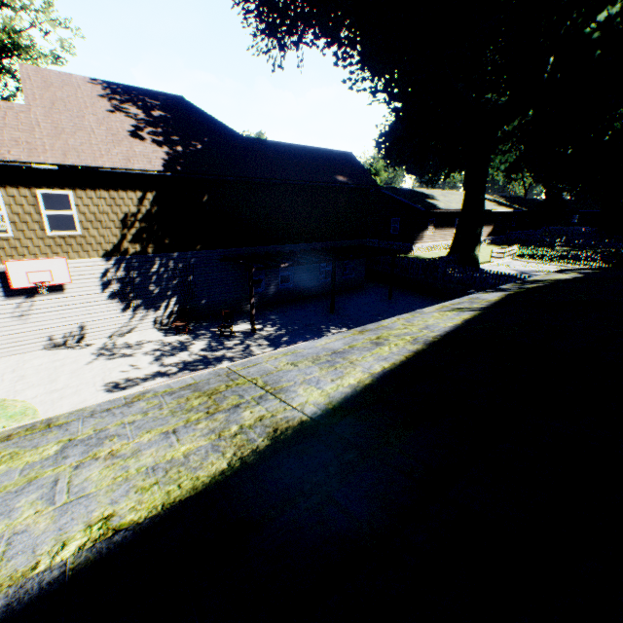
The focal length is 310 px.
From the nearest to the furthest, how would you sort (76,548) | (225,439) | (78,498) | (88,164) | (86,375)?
1. (76,548)
2. (78,498)
3. (225,439)
4. (86,375)
5. (88,164)

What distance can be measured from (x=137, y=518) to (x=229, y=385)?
1443 millimetres

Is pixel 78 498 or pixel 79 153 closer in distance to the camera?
pixel 78 498

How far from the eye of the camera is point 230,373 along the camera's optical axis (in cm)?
312

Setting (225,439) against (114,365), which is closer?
(225,439)

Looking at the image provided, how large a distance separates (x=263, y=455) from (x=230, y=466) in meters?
0.18

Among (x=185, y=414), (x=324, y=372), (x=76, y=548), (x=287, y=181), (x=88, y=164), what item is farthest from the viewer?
(x=287, y=181)

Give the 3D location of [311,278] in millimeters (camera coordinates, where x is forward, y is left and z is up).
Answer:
(19719, 31, 2064)

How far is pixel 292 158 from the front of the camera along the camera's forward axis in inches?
720

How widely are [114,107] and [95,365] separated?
11.9 meters

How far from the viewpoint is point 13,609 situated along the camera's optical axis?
103 centimetres

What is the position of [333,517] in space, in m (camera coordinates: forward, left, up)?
(1.26, -0.09, -0.84)

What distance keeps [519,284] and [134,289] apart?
47.3 feet

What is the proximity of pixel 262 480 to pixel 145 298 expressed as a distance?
585 inches

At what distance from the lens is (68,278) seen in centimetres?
1227

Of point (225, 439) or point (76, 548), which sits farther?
point (225, 439)

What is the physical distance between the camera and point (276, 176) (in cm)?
1642

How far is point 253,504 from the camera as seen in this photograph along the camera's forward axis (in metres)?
1.38

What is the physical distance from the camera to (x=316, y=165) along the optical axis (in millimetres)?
18906

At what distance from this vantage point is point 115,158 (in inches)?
493

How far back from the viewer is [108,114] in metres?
14.0

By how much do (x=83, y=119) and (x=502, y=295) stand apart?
55.7 ft

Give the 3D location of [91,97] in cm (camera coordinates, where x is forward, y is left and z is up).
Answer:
(1420, 1000, 974)
